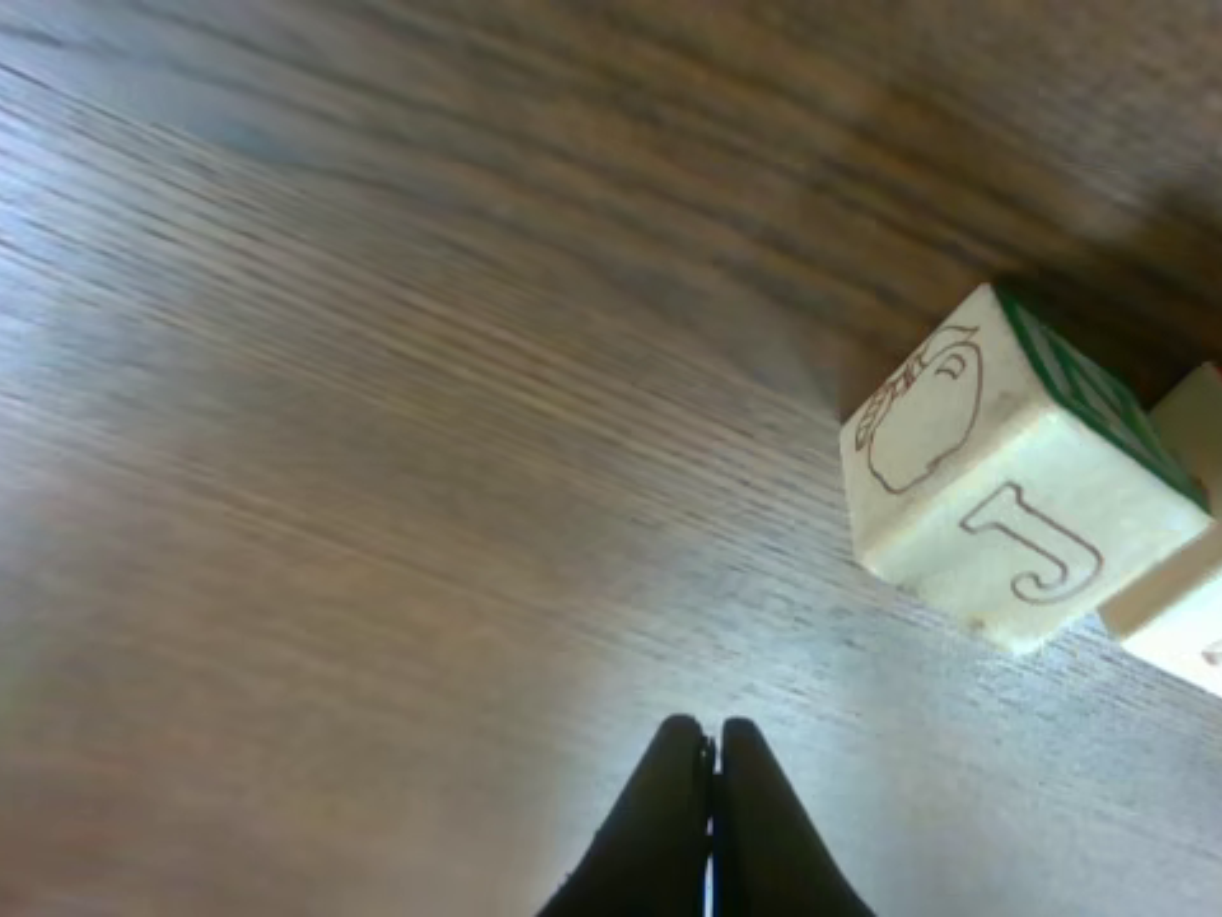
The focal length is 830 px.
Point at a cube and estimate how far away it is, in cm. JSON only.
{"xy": [1027, 497], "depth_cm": 9.1}
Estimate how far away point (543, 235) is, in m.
0.108
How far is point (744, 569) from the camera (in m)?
0.142
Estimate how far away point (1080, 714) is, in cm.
16.2
